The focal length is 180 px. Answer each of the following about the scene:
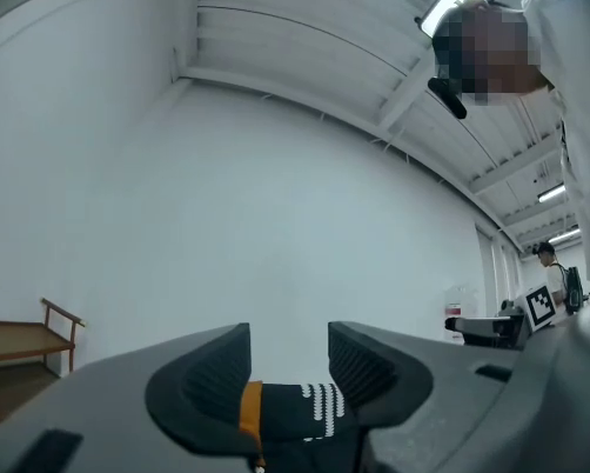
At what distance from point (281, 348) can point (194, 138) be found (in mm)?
1488

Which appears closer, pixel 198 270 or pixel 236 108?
pixel 198 270

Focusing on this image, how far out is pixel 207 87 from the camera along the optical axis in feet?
4.318

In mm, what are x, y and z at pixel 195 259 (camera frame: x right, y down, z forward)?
(-521, 121, 852)

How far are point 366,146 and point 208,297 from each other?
1935 millimetres

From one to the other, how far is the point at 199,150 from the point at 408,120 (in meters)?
2.059

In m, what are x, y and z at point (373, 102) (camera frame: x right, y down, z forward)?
(0.796, -1.348, 1.464)

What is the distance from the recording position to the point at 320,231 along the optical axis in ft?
3.775

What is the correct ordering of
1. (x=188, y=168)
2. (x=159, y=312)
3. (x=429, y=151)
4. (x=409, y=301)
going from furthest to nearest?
(x=429, y=151) → (x=409, y=301) → (x=188, y=168) → (x=159, y=312)

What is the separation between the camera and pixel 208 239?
0.908 meters

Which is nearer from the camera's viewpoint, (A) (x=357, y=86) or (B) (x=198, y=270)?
(B) (x=198, y=270)

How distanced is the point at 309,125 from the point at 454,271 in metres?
2.136

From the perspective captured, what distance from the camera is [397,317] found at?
1.127 metres

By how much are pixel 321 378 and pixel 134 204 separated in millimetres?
1473

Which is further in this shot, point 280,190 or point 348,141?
point 348,141

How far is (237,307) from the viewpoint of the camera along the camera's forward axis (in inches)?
33.20

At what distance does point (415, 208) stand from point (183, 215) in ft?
6.538

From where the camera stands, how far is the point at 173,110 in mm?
1114

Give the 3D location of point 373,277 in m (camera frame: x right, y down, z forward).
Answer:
(0.546, 0.283, 1.166)

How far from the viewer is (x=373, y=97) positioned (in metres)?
1.408

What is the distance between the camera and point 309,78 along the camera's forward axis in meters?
1.330

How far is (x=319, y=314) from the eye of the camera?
96.4cm

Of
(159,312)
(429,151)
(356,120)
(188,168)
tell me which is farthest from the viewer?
(429,151)
